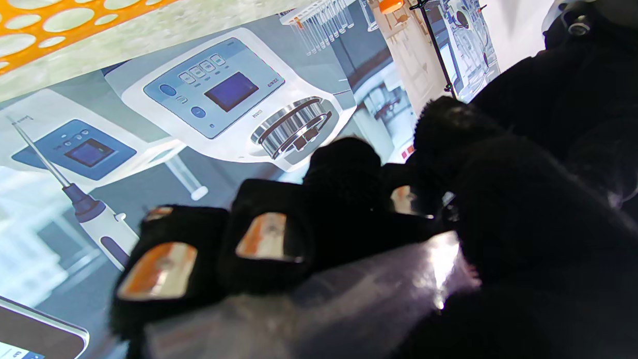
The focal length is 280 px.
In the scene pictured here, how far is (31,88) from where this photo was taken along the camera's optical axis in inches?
13.45

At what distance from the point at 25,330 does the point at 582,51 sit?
66.7 centimetres

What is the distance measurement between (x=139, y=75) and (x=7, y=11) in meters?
0.462

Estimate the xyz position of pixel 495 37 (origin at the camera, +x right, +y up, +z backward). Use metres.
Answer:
(1.812, 1.456, -2.888)

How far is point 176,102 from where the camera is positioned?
58.4 cm

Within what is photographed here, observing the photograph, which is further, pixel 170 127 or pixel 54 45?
pixel 170 127

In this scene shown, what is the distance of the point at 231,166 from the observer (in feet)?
2.153

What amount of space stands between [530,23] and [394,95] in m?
2.621

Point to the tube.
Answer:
[319, 307]

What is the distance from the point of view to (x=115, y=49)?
370 mm

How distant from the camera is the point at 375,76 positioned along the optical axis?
120.0cm

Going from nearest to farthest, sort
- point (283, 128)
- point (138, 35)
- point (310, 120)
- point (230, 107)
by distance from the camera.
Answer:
point (138, 35) → point (230, 107) → point (283, 128) → point (310, 120)

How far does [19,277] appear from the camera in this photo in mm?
389

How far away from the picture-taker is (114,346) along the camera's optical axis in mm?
454

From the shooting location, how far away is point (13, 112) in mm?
405

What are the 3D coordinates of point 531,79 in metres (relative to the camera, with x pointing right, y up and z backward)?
(0.117, 0.055, -0.155)

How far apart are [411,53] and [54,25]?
4.917ft

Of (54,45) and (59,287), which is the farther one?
(59,287)
